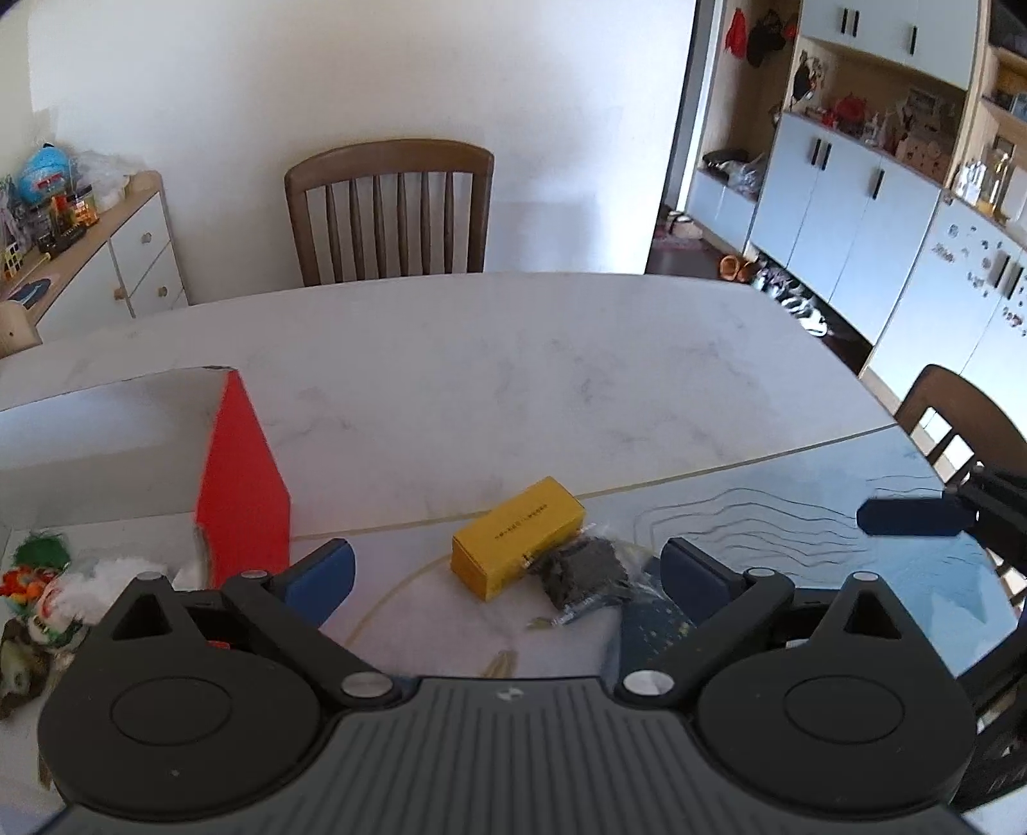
Question: length the yellow box please
Answer: 0.078 m

Question: Measure the width of the yellow box from the image.
Answer: 0.035 m

Question: Estimate how far from the lens the yellow box is.
Answer: 0.246 m

